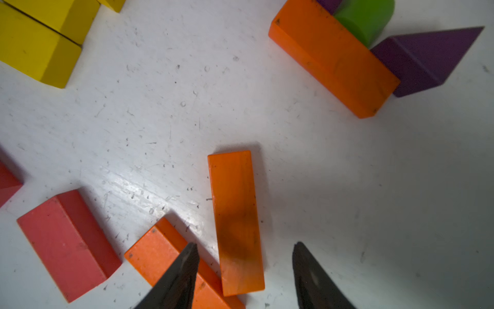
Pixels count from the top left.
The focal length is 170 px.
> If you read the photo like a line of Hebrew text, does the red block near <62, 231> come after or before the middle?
After.
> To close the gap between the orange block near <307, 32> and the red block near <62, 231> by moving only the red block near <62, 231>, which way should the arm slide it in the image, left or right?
Right.
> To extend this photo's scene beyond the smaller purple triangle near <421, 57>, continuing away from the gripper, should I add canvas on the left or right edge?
Right.
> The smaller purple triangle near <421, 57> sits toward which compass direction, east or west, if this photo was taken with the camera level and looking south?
West.
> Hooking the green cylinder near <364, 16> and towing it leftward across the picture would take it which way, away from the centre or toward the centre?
Toward the centre.
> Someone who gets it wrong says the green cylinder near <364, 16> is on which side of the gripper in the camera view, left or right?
Left.
